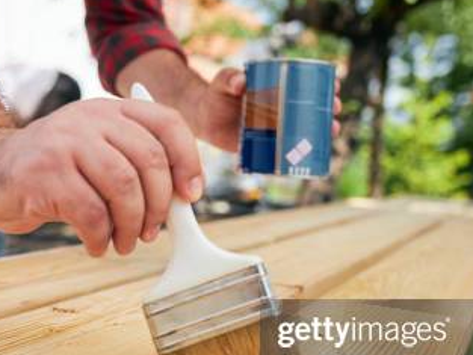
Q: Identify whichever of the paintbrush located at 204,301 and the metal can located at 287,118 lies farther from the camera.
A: I think the metal can.
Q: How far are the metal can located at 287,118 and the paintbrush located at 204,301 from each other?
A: I get 373 millimeters.
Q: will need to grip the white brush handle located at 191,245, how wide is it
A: My estimate is 79 millimeters.
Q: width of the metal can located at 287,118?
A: Roughly 90 millimeters.
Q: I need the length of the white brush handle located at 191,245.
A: 144 millimeters end to end.
